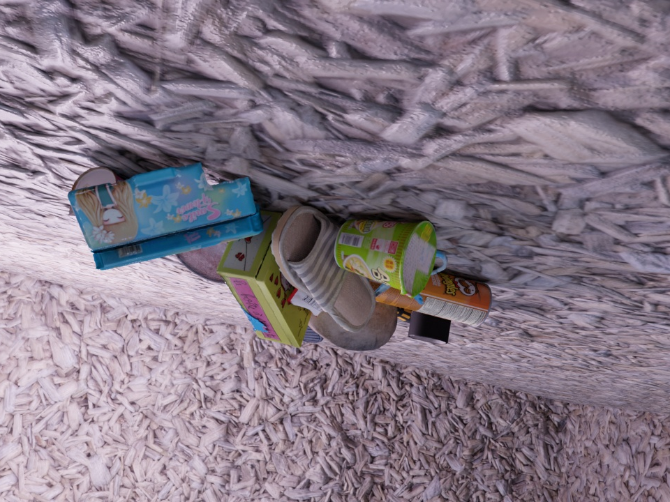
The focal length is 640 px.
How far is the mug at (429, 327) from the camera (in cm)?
130.2
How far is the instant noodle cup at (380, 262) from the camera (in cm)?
83.8
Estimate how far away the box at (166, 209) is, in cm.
83.5
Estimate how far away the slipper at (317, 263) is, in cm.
90.8
